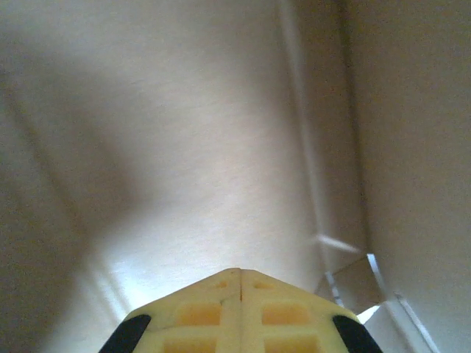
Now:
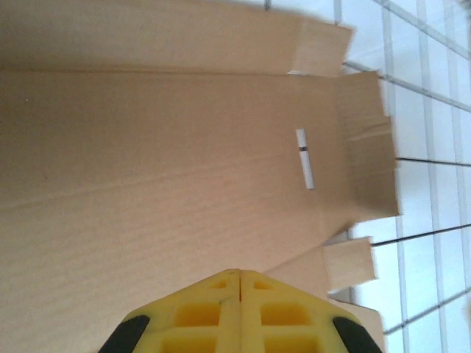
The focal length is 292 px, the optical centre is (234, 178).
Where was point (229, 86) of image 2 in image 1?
out of view
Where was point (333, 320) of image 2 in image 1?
on the gripper
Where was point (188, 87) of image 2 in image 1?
out of view
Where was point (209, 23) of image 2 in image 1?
out of view
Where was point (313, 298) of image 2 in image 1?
on the gripper
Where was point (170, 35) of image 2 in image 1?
out of view
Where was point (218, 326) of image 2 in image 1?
on the gripper
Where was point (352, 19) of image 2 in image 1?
out of view
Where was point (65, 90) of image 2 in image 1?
out of view
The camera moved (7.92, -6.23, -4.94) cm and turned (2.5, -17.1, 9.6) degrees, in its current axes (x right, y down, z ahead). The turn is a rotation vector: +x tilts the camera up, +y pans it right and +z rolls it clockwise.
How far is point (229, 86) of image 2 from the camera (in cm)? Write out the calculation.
In image 1: out of view, so can't triangulate
Depth ≈ 22.9 cm
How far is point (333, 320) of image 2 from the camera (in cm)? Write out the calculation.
In image 1: it moves with the camera, so can't triangulate
Depth ≈ 6.3 cm
